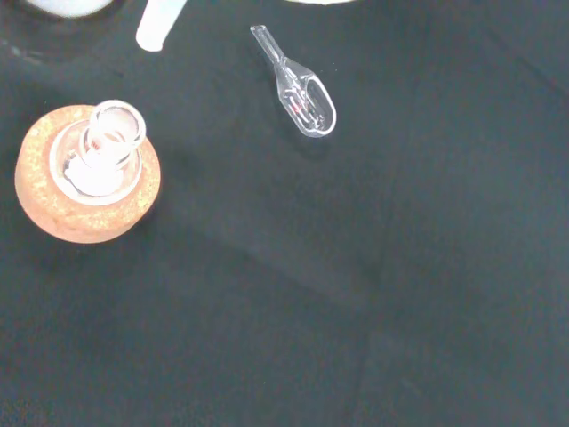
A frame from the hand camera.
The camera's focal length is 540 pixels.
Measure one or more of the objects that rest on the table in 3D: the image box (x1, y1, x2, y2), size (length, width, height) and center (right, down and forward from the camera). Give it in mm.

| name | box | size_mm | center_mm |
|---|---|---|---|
| clear plastic scoop | [251, 25, 336, 138] | [105, 31, 23] | [7, -112, 451] |

